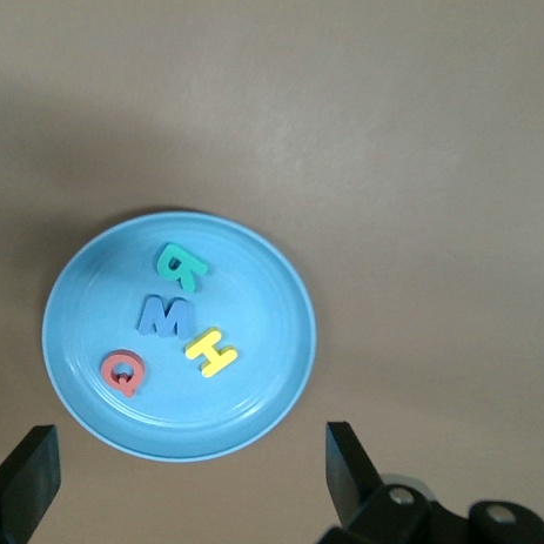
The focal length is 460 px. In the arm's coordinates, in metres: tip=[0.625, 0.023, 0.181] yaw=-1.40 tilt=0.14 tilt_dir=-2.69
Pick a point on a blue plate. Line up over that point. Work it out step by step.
Blue plate: at (186, 415)
Where the gripper would land: (196, 285)
Offset right in the picture ≈ -0.012 m
Offset up in the picture ≈ -0.109 m
Picture right, in the arm's axes = (cos(yaw), sin(yaw)) = (cos(-1.40), sin(-1.40)) = (0.170, -0.985)
Picture up, in the arm's axes = (-sin(yaw), cos(yaw)) = (0.985, 0.170)
Move = offset right × picture right + offset up × picture up = -0.012 × (0.170, -0.985) + (-0.109) × (0.985, 0.170) = (-0.109, -0.007) m
Target = tip + move = (0.625, 0.023) + (-0.109, -0.007) = (0.516, 0.016) m
Length of the move = √((-0.109)² + (-0.007)²) = 0.109 m
Lined up already (within 0.02 m)? 0.109 ≥ 0.02, so no
